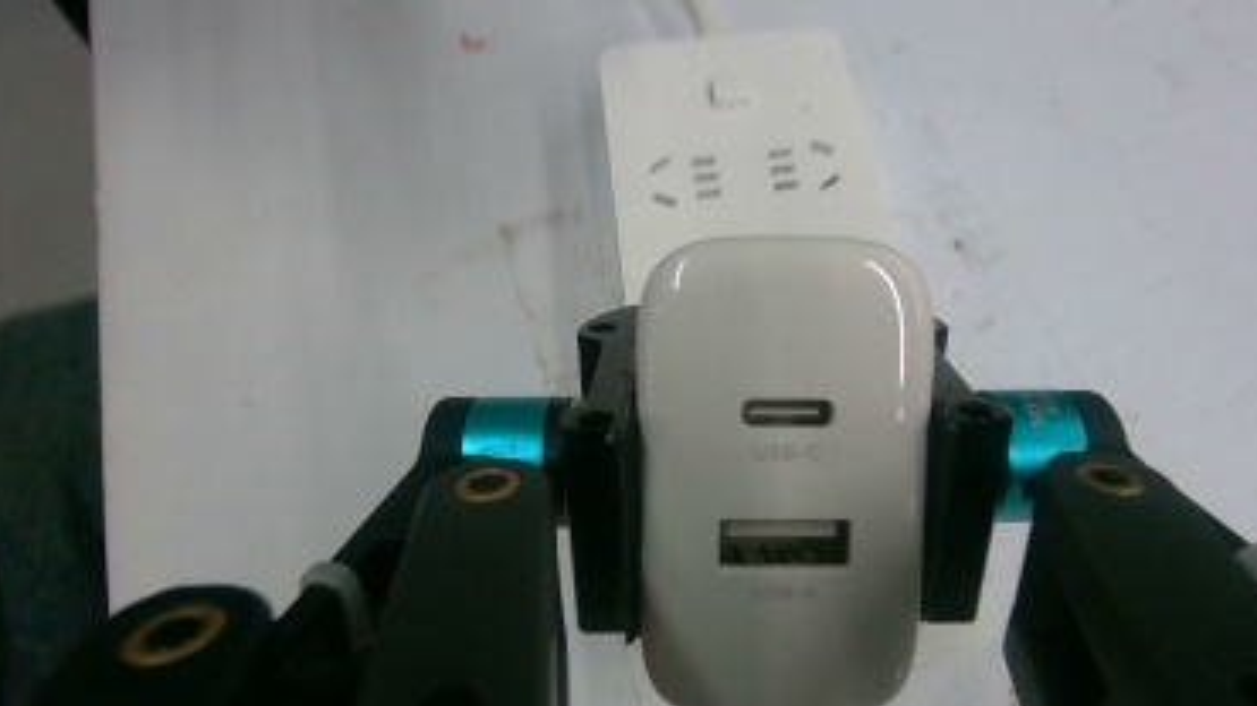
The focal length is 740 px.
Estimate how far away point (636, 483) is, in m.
0.09
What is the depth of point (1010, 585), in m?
0.22
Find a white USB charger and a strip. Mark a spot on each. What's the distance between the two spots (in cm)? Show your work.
White USB charger: at (779, 466), depth ≈ 9.0 cm
Strip: at (742, 154), depth ≈ 24.0 cm
Difference in the image plane ≈ 8.9 cm
Depth difference = 24.0 - 9.0 = 15.0 cm
Distance = √(difference in the image plane² + depth difference²) = √(8.9² + 15.0²) = 17.4 cm
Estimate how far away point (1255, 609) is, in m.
0.06
